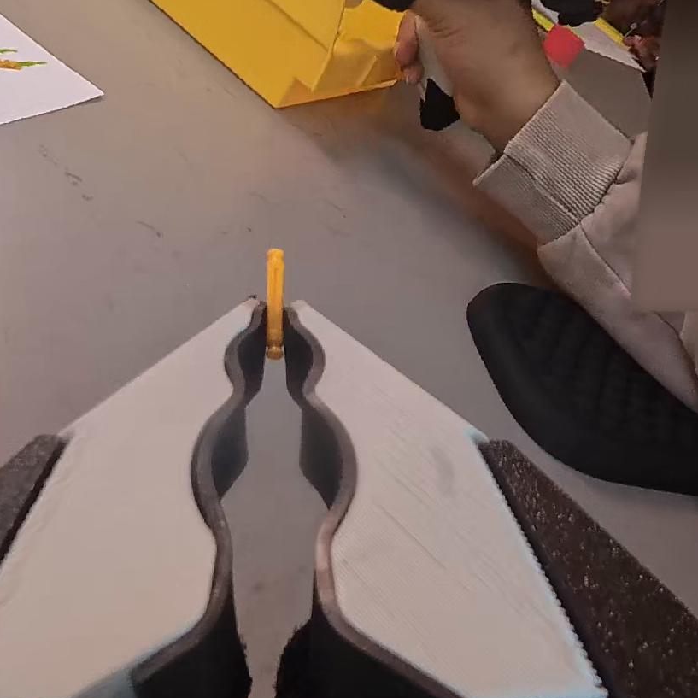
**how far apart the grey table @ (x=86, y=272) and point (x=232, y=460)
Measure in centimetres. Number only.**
17.7

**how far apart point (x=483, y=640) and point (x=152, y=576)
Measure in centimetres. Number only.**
3.6

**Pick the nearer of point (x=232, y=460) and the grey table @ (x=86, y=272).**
point (x=232, y=460)

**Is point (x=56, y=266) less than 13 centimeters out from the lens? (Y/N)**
N.

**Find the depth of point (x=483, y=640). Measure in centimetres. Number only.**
7.0

